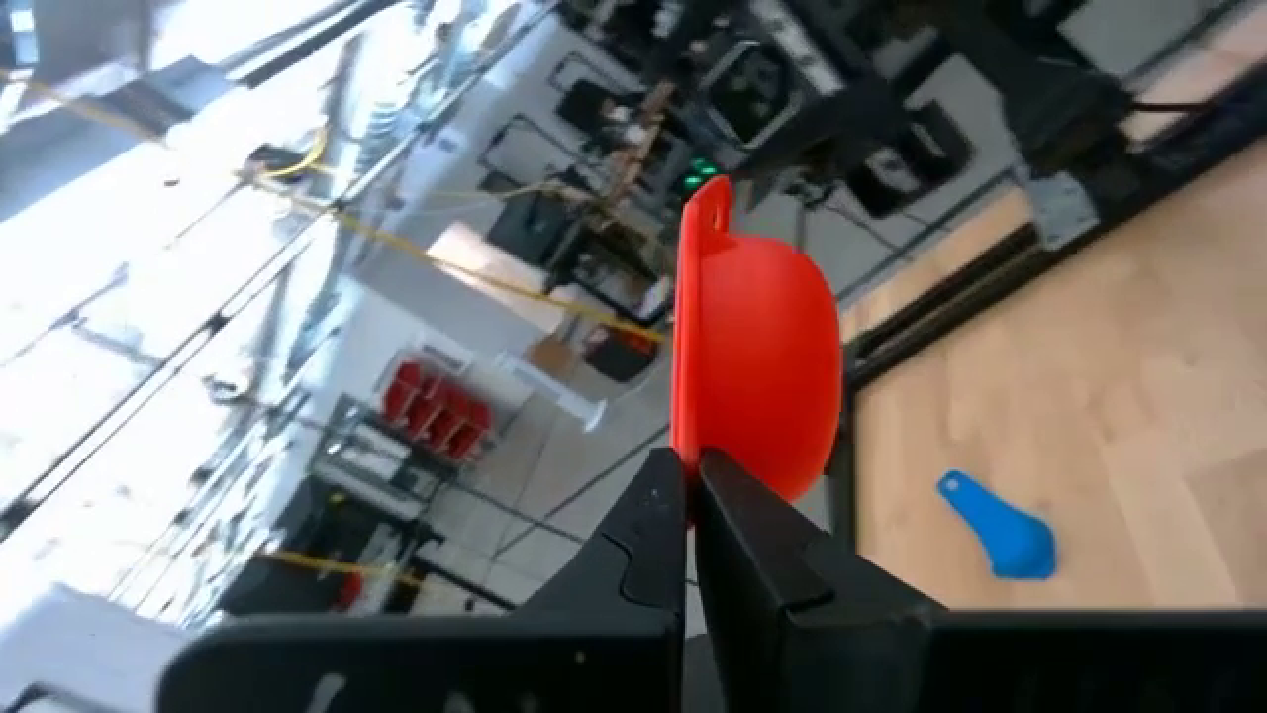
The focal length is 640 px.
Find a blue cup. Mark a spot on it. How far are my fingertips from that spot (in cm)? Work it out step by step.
Where the fingertips would meet: pixel (698, 475), depth ≈ 11.0 cm
Blue cup: pixel (1000, 533), depth ≈ 53.3 cm
Forward = object depth - fingertip depth = 53.3 - 11.0 = 42.3 cm
Right of the fingertips ≈ 29.3 cm
Down from the fingertips ≈ 12.4 cm
Distance = sqrt(forward^2 + right^2 + down^2) = sqrt(42.3^2 + 29.3^2 + 12.4^2) = 52.9 cm
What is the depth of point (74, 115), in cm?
263.9
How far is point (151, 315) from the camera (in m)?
3.729
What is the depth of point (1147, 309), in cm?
54.8
